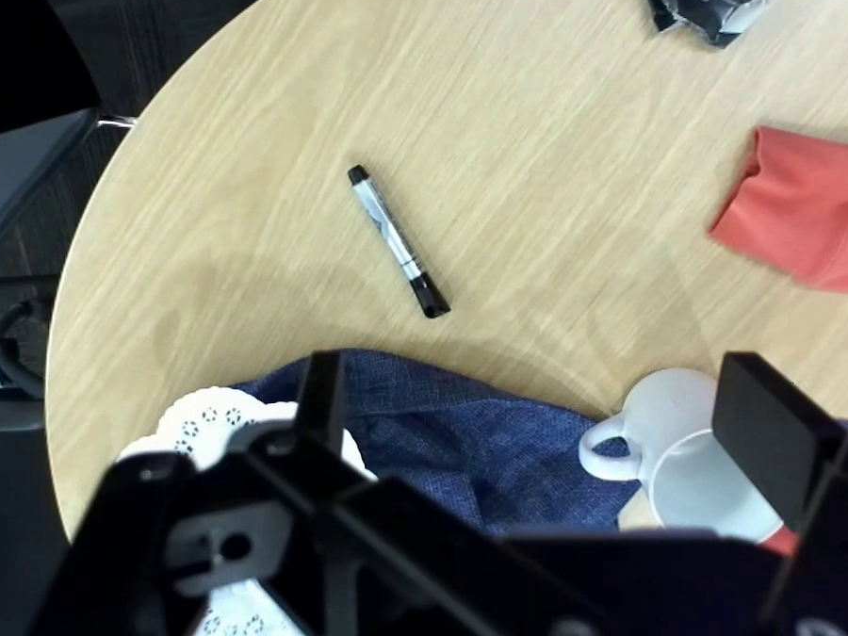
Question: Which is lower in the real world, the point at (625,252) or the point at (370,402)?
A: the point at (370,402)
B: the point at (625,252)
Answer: B

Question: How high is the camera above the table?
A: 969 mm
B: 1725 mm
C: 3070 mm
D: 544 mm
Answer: D

